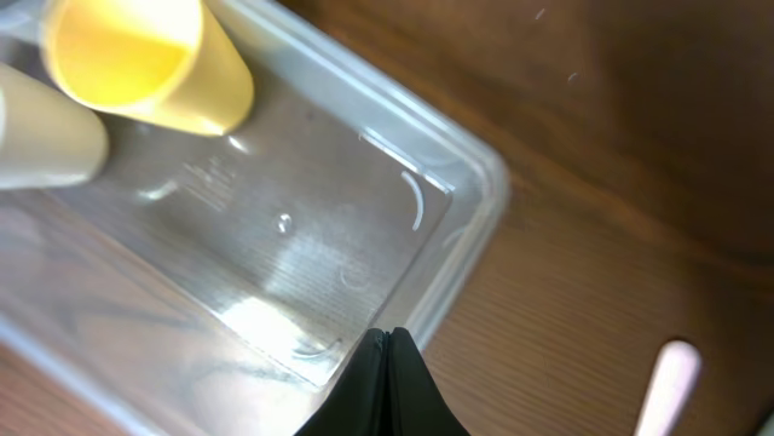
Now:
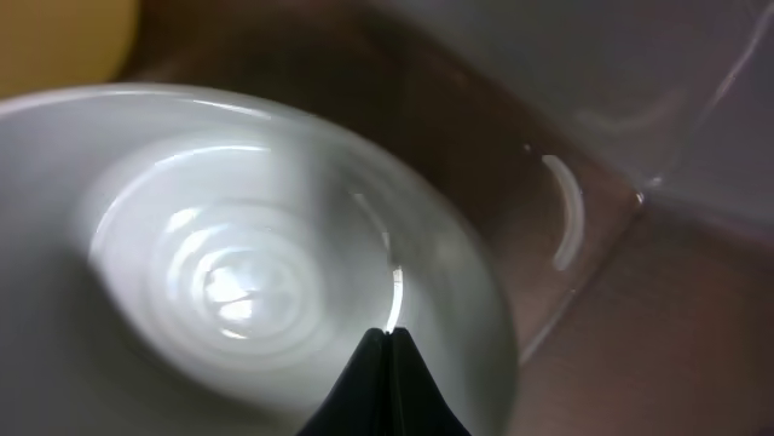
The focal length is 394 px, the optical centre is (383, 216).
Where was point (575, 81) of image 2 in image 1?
[484, 128]
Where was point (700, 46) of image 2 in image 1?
[541, 111]
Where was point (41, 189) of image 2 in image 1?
[264, 177]
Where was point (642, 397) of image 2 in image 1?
[568, 311]
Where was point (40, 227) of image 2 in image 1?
[260, 194]
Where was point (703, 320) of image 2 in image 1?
[592, 255]
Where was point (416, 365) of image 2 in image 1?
on the gripper
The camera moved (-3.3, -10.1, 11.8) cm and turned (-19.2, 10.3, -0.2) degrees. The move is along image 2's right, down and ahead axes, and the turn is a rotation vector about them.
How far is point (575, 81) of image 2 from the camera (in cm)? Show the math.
Match in image 1: (484, 128)
Lens distortion: small
With the camera's turn undone = (484, 128) rotated by (19.2, -10.3, 0.2) degrees = (420, -22)
Shift in x = 420 - 575 = -155 px
Pixels from centre = 420 - 383 = 37 px
Depth = (focal length × move right - pixels from centre × move ahead) / shift = (394 × (-3.3) - 37 × 11.8) / (-155) = (-1300.2 - 436.6) / (-155) = -1736.8 / (-155) = 11.2 cm
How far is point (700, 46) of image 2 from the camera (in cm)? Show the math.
Match in image 1: (541, 111)
Lens distortion: small
With the camera's turn undone = (541, 111) rotated by (19.2, -10.3, 0.2) degrees = (482, -39)
Shift in x = 482 - 700 = -218 px
Pixels from centre = 482 - 383 = 99 px
Depth = (focal length × move right - pixels from centre × move ahead) / shift = (394 × (-3.3) - 99 × 11.8) / (-218) = (-1300.2 - 1168.2) / (-218) = -2468.4 / (-218) = 11.3 cm
